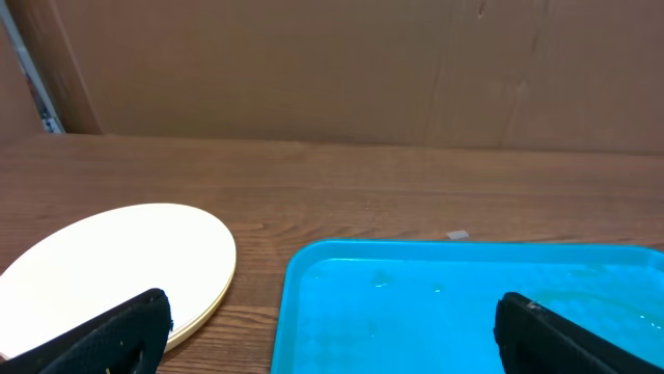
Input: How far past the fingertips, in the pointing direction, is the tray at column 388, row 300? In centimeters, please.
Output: 15.7 cm
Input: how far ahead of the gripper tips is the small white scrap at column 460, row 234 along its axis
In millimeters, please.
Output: 261 mm
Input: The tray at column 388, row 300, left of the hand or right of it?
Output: right
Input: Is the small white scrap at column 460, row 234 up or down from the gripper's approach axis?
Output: down
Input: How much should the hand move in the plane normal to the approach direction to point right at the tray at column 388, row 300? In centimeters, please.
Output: right by 4.9 cm / down by 15.2 cm
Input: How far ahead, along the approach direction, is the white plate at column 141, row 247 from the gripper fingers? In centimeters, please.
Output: 21.6 cm
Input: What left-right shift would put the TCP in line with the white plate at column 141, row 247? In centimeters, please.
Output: left by 20.2 cm
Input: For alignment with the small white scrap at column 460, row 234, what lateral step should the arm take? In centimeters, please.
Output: right by 14.8 cm
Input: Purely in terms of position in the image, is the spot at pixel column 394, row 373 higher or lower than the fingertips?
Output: lower
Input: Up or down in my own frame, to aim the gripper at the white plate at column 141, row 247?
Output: down
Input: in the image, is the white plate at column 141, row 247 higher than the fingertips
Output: yes
